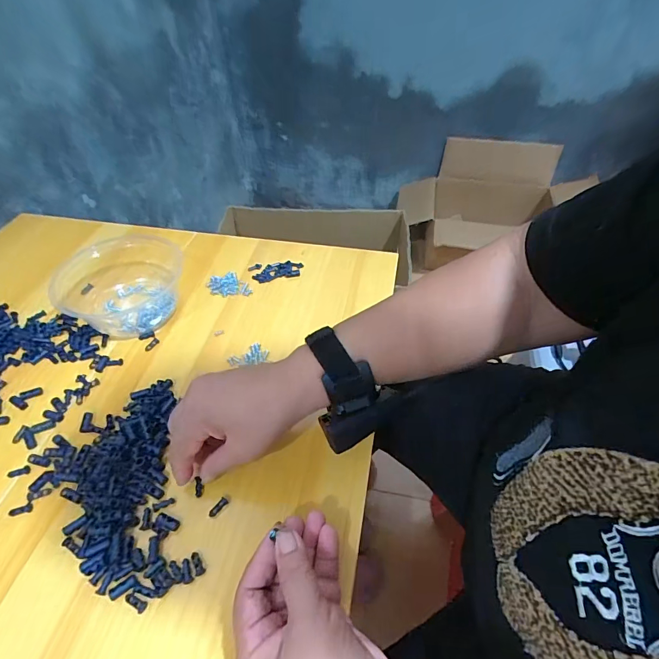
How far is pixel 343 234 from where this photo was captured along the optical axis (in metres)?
1.07

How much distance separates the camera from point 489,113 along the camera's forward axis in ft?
4.43

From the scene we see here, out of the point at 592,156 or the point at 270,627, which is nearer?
the point at 270,627

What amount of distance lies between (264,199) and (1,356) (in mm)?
1186

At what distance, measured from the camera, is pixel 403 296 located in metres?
0.29

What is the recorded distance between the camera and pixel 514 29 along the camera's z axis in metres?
0.96

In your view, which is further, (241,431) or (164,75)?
(164,75)

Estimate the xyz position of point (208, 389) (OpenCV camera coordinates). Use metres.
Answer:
(-0.088, 0.043, 0.285)

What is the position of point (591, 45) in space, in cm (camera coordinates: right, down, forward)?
(67.5, -73.1, 100.6)

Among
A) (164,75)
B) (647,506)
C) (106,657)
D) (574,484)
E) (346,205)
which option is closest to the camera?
(647,506)

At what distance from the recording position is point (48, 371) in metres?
0.41

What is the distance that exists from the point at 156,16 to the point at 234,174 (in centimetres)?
47.9

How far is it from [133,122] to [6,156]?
1.062ft

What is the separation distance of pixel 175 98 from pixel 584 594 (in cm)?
120.9

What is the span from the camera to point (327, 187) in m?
1.45

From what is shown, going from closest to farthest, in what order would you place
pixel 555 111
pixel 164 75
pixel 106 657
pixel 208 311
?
1. pixel 106 657
2. pixel 208 311
3. pixel 164 75
4. pixel 555 111

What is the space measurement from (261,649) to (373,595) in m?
0.56

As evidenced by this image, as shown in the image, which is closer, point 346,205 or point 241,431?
point 241,431

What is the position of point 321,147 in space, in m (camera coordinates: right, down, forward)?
(-0.027, -0.624, 1.339)

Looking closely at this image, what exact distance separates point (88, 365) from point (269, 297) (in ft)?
0.70

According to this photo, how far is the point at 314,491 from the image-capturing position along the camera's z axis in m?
0.33

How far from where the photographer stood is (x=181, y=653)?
0.26m

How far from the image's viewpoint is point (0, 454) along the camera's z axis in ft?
1.15
